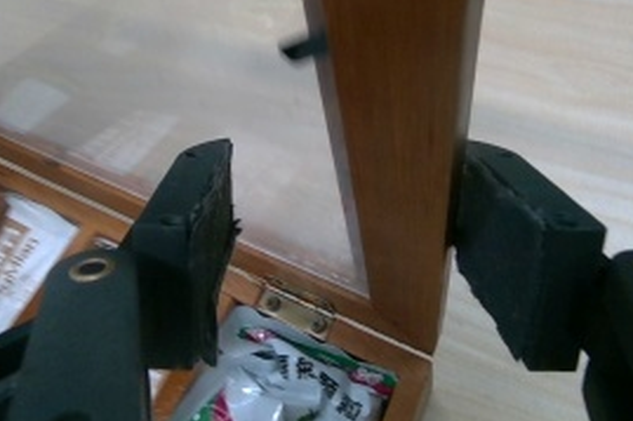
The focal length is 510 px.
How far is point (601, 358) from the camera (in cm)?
6.6
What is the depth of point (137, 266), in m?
0.068
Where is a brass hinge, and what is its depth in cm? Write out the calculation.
Pixel: (290, 304)
Edge pixels: (262, 291), (330, 323)
Span in the image = √((330 − 262)² + (323 − 291)²) = 75 px
Actual span ≈ 2.4 cm
Depth = focal length × actual span ÷ span in the image = 510 × 2.4 ÷ 75 = 16.3 cm
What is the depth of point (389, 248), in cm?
9.4
